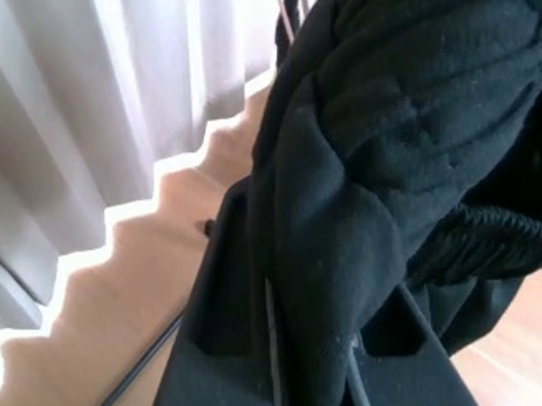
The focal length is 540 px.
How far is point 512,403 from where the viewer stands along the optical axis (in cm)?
131.5

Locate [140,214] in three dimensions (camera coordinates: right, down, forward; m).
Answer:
(-0.380, 0.034, 1.551)

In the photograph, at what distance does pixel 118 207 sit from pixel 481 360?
104.4 centimetres

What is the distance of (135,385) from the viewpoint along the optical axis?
128.4 cm

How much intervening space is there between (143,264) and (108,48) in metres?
0.615

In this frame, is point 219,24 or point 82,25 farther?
point 219,24

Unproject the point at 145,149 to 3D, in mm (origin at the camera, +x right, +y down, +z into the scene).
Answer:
(-335, -139, 1423)

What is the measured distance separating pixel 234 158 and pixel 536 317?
94.6cm

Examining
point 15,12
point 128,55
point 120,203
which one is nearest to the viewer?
point 15,12

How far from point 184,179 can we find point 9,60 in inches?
30.23

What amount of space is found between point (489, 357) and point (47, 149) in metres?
1.159

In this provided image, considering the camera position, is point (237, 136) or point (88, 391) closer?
point (88, 391)

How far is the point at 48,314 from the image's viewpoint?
53.80 inches

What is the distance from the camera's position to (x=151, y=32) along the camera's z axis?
47.41 inches

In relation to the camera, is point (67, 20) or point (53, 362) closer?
point (67, 20)

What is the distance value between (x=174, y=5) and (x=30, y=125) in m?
0.421

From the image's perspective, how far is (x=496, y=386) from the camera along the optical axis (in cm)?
133.6

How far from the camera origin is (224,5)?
1370mm

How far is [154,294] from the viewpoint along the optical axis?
55.88 inches

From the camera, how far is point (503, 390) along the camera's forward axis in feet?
4.372

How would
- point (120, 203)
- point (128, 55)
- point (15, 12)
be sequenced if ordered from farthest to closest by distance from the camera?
point (120, 203)
point (128, 55)
point (15, 12)

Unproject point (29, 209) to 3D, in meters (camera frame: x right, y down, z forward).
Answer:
(-0.543, 0.015, 1.187)

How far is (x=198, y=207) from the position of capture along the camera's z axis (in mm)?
1565
